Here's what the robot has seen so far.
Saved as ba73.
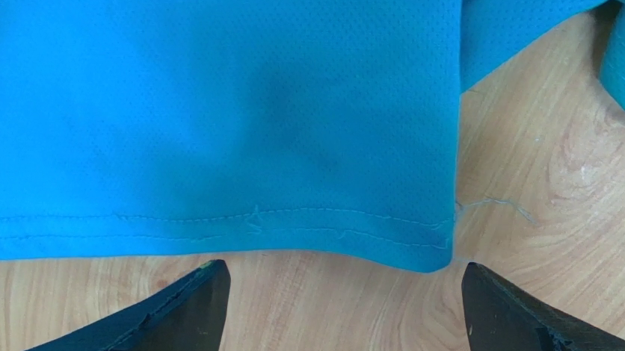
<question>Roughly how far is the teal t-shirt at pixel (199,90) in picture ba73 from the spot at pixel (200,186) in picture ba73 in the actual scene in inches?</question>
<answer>1.2</answer>
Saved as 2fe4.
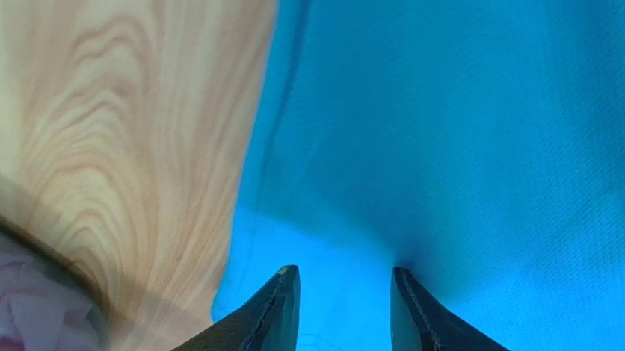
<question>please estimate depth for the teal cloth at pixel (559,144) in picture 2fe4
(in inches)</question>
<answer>4.3</answer>
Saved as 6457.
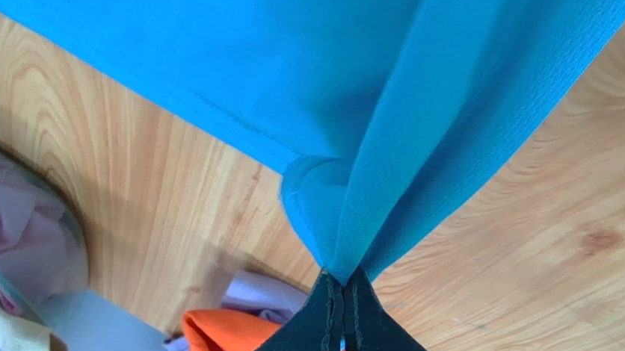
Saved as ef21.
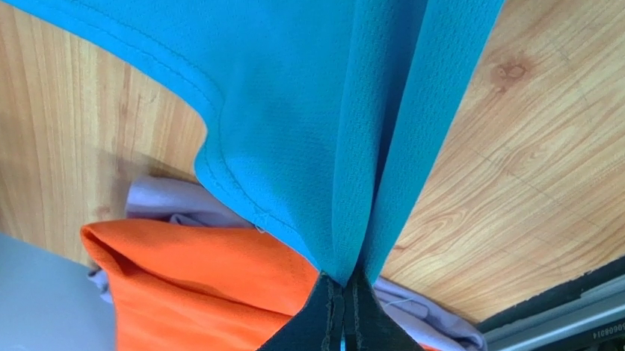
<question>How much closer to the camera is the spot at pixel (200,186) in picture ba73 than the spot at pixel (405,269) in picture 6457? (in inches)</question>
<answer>3.4</answer>
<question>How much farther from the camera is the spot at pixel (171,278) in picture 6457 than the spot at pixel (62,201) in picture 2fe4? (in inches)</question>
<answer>5.9</answer>
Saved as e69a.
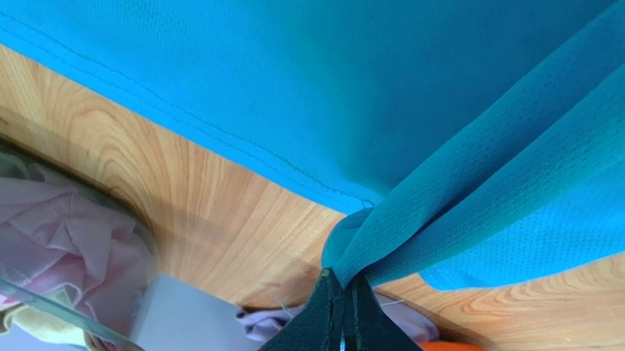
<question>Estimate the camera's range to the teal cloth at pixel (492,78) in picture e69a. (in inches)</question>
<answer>4.9</answer>
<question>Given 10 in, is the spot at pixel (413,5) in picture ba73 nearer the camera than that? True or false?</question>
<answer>True.</answer>
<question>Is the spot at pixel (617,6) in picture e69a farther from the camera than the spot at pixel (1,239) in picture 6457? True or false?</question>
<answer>False.</answer>
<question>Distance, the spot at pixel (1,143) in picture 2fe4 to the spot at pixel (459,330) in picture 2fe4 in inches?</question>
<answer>7.5</answer>
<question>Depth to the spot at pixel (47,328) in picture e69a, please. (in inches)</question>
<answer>13.0</answer>
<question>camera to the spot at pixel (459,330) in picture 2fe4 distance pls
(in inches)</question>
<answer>3.5</answer>
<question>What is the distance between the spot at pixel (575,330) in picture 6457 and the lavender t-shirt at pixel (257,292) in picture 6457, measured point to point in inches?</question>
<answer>6.8</answer>
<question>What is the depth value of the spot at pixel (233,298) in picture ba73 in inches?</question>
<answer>7.4</answer>
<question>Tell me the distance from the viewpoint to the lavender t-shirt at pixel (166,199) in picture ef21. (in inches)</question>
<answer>10.5</answer>
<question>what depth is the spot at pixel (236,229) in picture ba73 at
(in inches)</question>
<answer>6.2</answer>
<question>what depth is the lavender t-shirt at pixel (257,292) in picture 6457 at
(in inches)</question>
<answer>11.3</answer>
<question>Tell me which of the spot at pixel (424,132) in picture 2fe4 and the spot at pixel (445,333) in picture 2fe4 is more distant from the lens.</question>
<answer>spot at pixel (424,132) in picture 2fe4</answer>
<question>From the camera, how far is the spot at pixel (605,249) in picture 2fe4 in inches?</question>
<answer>4.8</answer>
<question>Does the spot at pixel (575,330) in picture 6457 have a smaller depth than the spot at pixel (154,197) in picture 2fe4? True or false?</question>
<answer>False.</answer>
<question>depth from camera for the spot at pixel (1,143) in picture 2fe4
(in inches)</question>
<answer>7.9</answer>
